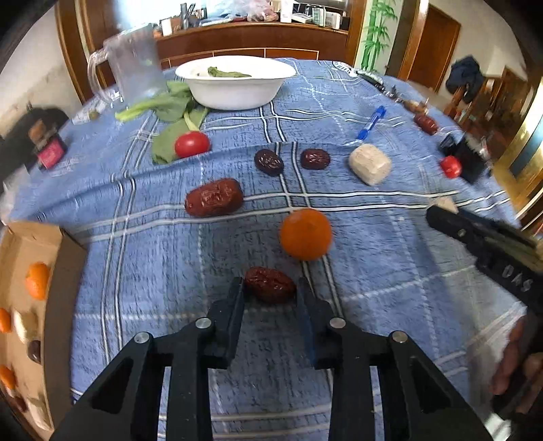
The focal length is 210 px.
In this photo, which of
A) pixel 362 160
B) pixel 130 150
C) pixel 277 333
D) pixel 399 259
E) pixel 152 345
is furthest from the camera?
pixel 130 150

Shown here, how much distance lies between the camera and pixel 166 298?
0.395 feet

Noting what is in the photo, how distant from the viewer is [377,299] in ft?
0.411

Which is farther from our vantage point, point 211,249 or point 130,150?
point 130,150

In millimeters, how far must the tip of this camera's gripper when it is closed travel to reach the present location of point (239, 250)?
30

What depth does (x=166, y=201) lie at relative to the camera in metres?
0.159

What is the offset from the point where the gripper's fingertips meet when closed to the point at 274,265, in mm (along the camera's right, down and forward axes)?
(2, -11, 6)

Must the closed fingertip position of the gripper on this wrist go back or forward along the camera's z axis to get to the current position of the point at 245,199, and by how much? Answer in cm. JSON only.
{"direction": "forward", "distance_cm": 3.1}

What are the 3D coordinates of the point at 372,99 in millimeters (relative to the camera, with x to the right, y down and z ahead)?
(173, -218, 273)

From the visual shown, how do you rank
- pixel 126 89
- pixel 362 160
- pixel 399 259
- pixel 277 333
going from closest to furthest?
pixel 277 333 < pixel 399 259 < pixel 362 160 < pixel 126 89

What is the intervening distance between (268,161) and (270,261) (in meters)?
0.083

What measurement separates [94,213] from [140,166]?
0.069 metres

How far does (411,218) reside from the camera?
15.8cm

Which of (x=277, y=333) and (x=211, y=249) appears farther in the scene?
(x=211, y=249)

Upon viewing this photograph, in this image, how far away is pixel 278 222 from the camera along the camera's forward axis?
0.501 feet

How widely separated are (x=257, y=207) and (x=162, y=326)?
11.0cm

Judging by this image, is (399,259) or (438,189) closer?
(399,259)

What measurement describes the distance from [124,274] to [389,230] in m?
0.212

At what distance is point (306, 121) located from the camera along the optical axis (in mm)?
221

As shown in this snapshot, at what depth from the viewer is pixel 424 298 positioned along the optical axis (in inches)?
4.81

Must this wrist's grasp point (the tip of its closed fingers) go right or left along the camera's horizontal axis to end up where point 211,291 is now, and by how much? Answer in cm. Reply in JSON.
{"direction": "left", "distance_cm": 3.8}

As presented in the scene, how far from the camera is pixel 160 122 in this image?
221 millimetres

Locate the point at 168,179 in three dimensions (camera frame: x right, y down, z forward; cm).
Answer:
(-9.3, -4.4, 17.1)

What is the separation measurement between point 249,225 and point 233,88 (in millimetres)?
155

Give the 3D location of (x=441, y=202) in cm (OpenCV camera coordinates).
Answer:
(13.7, -2.1, 12.6)

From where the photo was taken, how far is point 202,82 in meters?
0.175

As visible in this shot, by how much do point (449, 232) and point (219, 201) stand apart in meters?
0.170
